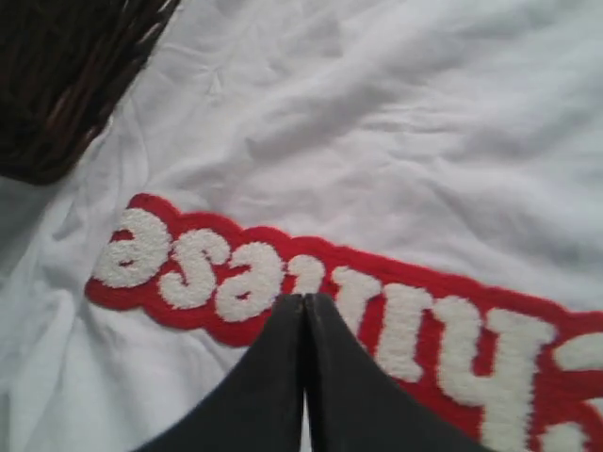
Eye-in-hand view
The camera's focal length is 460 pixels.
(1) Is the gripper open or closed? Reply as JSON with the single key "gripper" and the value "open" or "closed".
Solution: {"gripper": "closed"}
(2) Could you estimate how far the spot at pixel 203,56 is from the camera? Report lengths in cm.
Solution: 33.3 centimeters.
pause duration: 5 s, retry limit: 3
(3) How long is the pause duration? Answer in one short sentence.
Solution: The pause duration is 5 s.
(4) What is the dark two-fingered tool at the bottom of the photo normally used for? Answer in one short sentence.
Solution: It is normally used for grasping and moving objects.
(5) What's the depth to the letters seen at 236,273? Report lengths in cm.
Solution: 25.5 centimeters.
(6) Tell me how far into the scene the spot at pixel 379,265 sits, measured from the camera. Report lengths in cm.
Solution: 24.1 centimeters.
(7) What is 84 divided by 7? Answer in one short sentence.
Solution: 84 divided by 7 is 12.
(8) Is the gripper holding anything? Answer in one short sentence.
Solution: No, nothing can be seen held in the gripper.
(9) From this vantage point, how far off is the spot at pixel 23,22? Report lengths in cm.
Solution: 25.6 centimeters.
